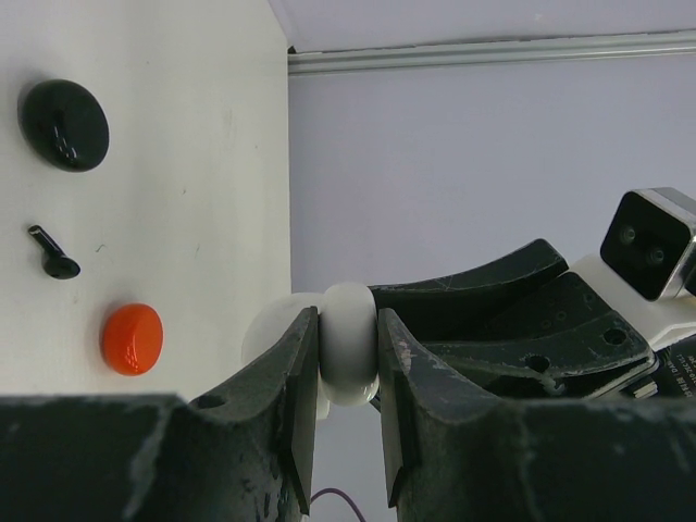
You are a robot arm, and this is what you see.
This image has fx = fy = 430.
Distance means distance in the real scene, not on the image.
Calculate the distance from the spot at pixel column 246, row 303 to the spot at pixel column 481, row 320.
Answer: 0.390 meters
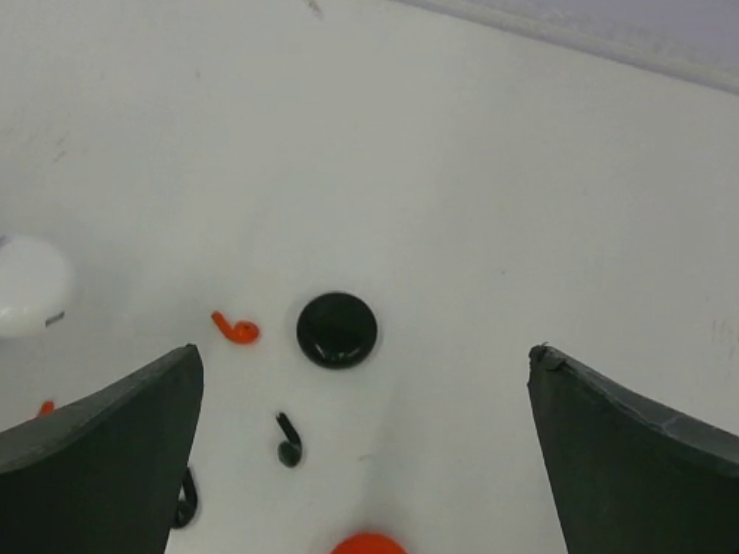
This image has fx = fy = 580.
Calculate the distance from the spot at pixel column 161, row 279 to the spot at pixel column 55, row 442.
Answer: 0.297 meters
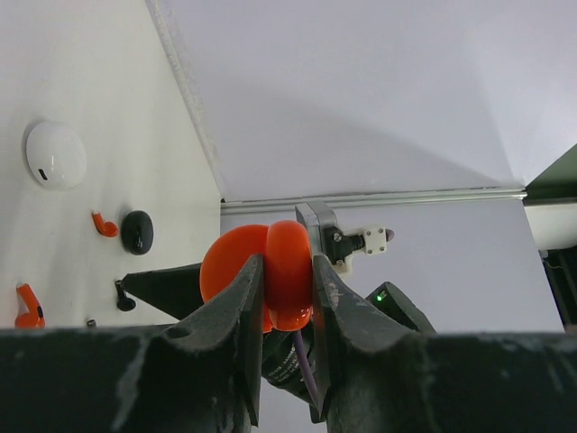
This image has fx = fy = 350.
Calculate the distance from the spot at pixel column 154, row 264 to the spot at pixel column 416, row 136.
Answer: 0.646 meters
